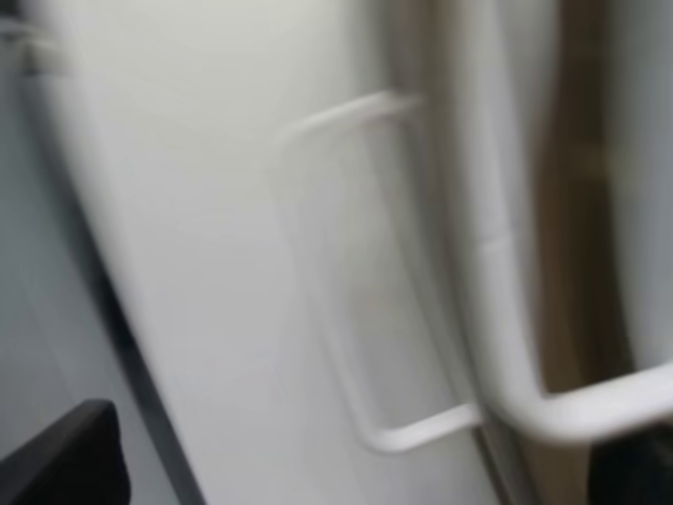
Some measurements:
The distance separating the surface at column 199, row 234 and the surface at column 114, row 44 is roughly 8 cm.
Along the camera's viewing axis, the surface at column 114, row 44 is 24 cm out.
The surface at column 401, row 457 has a depth from the camera of 25 cm.
The surface at column 524, row 125 is at a depth of 23 cm.
